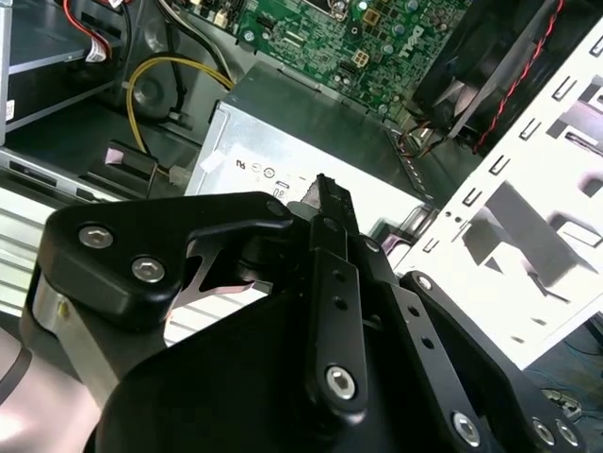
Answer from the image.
### depth from camera for the spot at <459, 415>
Answer in a sentence.
Measured from the camera, the spot at <459, 415> is 6.6 centimeters away.

### depth from camera for the spot at <313, 90>
Answer in a sentence.
Measured from the camera, the spot at <313, 90> is 33.4 centimeters away.

### depth from camera for the spot at <159, 277>
Answer in a sentence.
Measured from the camera, the spot at <159, 277> is 7.3 centimeters away.

